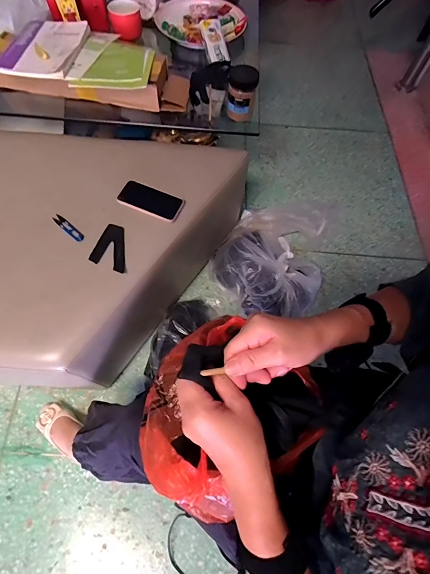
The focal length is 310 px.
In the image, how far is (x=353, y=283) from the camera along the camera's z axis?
118.5 cm

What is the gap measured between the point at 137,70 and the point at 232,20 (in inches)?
19.33

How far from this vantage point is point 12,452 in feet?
2.809

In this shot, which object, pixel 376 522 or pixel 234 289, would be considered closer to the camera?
pixel 376 522

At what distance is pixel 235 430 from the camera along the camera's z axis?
0.951 feet

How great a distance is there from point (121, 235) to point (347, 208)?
1.077 meters

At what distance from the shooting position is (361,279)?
1.186 metres

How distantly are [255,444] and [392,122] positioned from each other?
221.1cm

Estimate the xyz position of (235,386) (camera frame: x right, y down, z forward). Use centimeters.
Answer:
(2.1, 10.2, 32.1)

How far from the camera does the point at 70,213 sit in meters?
0.772

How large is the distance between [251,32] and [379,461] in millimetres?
1665

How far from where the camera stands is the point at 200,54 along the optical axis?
3.463ft

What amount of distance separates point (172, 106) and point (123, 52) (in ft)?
0.662

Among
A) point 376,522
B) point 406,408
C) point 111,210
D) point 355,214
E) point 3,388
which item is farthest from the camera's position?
point 355,214

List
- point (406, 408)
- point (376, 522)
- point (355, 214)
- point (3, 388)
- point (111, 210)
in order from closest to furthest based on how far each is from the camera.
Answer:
point (376, 522) < point (406, 408) < point (111, 210) < point (3, 388) < point (355, 214)

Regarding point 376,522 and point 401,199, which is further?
point 401,199

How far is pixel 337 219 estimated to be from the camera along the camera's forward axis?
1.333 m

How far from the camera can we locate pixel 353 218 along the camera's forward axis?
1.365 meters

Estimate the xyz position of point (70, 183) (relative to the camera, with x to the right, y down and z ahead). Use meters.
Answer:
(-0.368, -0.265, 0.797)

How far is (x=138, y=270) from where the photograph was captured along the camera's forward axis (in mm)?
720

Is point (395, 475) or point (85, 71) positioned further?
point (85, 71)

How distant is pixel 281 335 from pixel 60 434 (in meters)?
0.779

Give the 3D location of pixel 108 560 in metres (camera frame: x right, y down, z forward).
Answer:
(-0.261, 0.669, 0.764)
